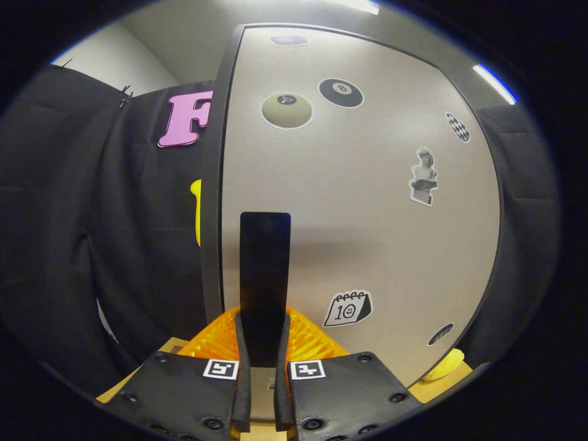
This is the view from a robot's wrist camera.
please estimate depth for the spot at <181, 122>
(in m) 0.547 metres
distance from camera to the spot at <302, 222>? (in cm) 14.8 centimetres
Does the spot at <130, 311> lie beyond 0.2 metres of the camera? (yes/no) yes
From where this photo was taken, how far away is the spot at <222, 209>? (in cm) 14.2 centimetres
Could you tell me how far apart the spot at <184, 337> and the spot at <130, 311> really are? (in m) 0.281 metres
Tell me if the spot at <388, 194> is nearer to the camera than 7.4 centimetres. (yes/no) no
